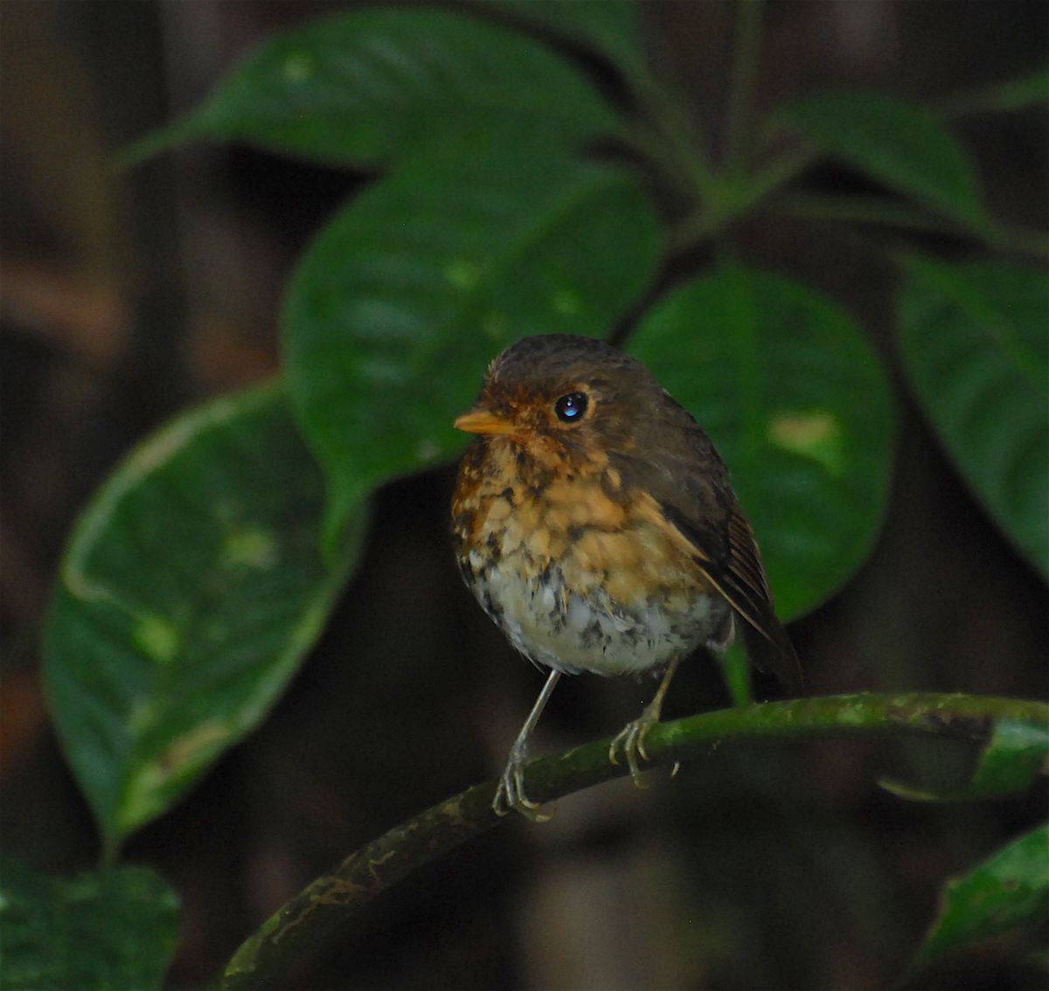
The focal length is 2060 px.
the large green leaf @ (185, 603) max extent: 11.2 cm
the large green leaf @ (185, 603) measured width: 5.8 cm
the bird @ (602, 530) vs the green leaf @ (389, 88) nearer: the bird
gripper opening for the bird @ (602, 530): 4.5 cm
